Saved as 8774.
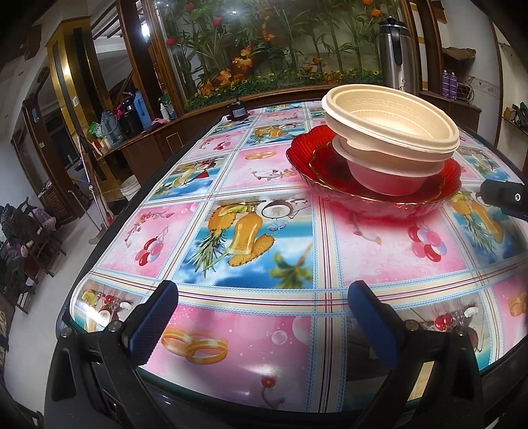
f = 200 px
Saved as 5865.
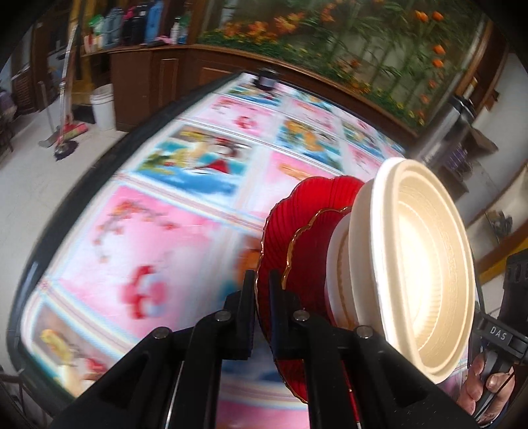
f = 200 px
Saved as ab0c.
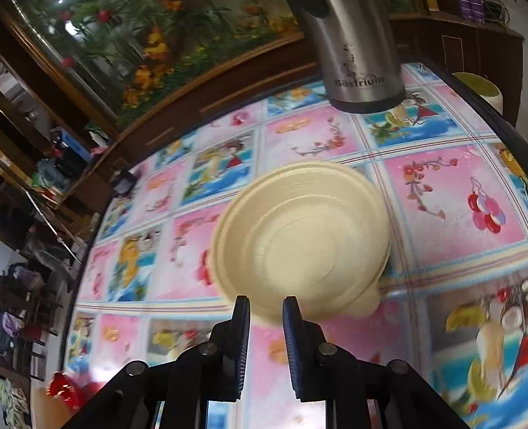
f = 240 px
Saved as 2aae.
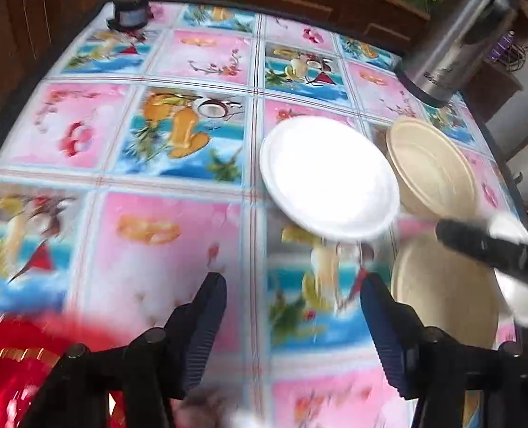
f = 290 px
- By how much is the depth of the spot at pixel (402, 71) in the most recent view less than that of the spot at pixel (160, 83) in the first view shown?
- 0.748 m
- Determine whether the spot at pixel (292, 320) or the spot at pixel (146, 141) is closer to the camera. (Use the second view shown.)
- The spot at pixel (292, 320)
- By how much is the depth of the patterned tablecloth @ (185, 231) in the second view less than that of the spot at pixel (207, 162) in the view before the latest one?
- 0.219 m
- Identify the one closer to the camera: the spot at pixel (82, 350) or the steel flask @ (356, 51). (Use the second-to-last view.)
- The steel flask @ (356, 51)
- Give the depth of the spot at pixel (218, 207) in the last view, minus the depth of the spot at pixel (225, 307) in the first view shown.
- 0.113 m
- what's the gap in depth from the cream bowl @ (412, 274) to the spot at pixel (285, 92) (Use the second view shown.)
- 0.349 m
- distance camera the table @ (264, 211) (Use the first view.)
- 0.220 m
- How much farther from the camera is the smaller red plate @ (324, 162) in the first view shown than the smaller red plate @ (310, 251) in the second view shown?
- 0.083 m
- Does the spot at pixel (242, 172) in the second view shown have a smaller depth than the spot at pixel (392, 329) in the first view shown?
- No
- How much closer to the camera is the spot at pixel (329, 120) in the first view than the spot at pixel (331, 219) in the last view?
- 0.098 m
